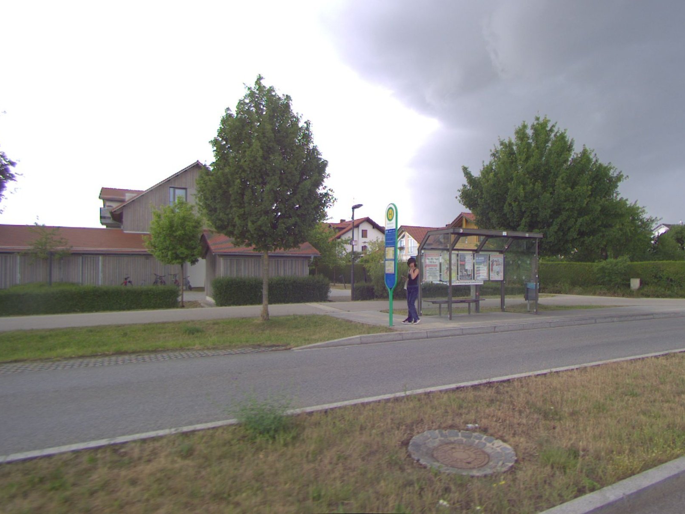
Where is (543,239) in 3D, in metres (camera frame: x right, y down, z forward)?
(7.25, -0.61, 14.83)

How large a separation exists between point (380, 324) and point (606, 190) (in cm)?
1042

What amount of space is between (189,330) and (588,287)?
2468 cm

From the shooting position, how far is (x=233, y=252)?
63.0 feet

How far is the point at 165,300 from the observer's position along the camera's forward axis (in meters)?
16.5

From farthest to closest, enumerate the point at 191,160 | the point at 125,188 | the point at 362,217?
the point at 362,217
the point at 125,188
the point at 191,160

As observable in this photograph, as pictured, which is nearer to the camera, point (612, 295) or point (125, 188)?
point (612, 295)

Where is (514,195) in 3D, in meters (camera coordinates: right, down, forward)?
(6.06, -2.07, 14.55)

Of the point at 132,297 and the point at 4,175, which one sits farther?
the point at 132,297

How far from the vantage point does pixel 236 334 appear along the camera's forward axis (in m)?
10.6

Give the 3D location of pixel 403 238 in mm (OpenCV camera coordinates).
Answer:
(8492, -2430, 57786)

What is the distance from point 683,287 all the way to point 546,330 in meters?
19.4

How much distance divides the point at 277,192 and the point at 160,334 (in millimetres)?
4505

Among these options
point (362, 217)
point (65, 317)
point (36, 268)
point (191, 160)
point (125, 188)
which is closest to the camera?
point (65, 317)

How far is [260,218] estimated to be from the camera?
11068 mm

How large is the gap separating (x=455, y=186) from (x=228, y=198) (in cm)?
917

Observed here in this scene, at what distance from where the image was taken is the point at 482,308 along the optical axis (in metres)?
14.8

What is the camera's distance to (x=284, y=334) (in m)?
10.0

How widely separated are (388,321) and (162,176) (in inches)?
1145

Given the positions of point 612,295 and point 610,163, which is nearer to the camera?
point 610,163

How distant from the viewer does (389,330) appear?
9.12 metres

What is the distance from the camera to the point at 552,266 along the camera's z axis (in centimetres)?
2938

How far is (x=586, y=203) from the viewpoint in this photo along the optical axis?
14203mm
